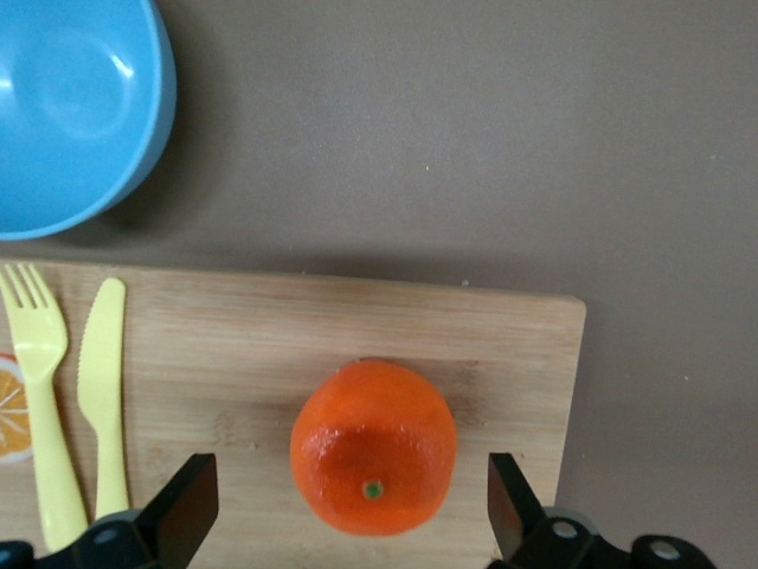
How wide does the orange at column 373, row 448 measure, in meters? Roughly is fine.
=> ~0.07 m
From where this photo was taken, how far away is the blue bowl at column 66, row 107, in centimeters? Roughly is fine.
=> ~21 cm
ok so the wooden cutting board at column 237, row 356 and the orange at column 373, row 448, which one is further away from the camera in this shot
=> the wooden cutting board
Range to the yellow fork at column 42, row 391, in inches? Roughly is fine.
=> ~9 in
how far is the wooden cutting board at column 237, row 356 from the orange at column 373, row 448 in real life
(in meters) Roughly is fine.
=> ~0.09 m
